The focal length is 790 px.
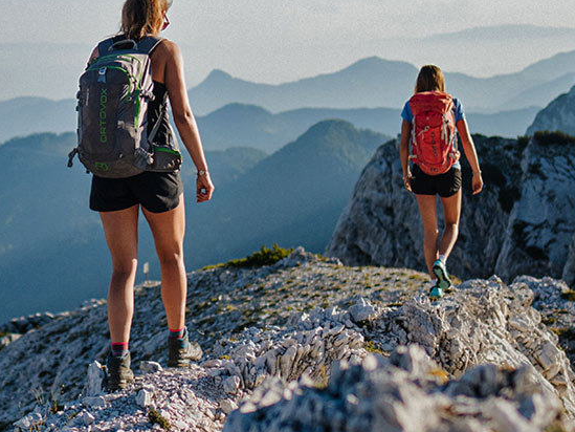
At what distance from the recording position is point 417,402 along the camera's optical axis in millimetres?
4348

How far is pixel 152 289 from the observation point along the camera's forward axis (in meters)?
24.9

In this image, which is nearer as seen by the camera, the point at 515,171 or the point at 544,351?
the point at 544,351

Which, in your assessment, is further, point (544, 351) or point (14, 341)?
point (14, 341)

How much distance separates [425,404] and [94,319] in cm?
1988

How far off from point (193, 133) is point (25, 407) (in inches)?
420

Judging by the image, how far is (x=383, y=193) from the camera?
61427 millimetres

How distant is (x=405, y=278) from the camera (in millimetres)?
20899

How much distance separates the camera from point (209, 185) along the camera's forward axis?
965 cm

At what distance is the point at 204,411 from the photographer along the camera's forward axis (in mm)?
10418

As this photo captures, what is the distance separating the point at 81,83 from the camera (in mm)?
9077

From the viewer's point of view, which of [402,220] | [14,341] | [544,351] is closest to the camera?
[544,351]

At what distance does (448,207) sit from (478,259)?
49.6 metres

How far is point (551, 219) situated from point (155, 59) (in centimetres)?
5787

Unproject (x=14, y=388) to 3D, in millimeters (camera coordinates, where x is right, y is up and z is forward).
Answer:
(-7387, -4658, 20051)

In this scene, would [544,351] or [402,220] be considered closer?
[544,351]

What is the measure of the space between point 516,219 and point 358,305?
54112 mm

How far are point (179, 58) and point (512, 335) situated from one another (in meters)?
8.11

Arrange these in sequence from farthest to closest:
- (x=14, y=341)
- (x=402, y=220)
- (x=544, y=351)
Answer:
1. (x=402, y=220)
2. (x=14, y=341)
3. (x=544, y=351)

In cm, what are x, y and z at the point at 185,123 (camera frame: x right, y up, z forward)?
(-127, 110, 959)

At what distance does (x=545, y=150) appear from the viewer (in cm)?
6892

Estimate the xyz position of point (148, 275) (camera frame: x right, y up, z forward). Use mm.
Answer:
(-8237, -3422, 45483)

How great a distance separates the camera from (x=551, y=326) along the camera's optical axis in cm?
1698
